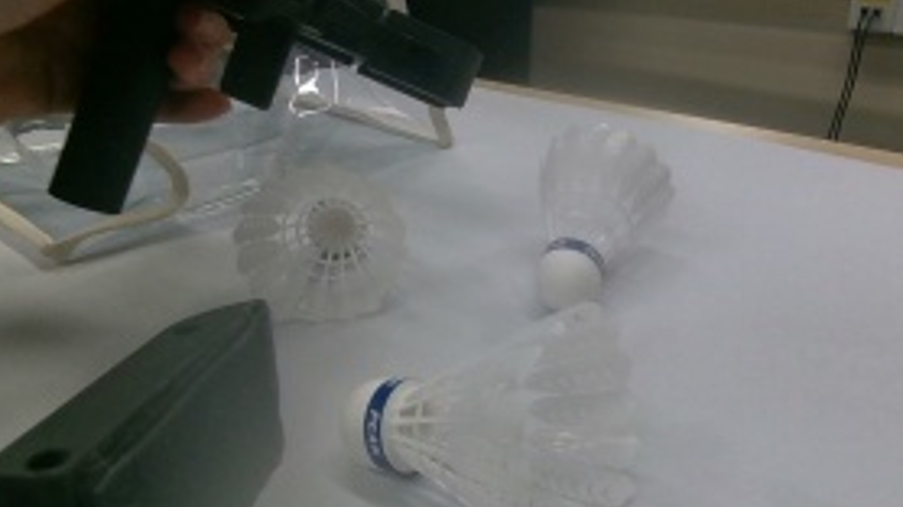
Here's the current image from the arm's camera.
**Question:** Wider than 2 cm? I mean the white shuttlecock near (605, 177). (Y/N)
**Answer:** Y

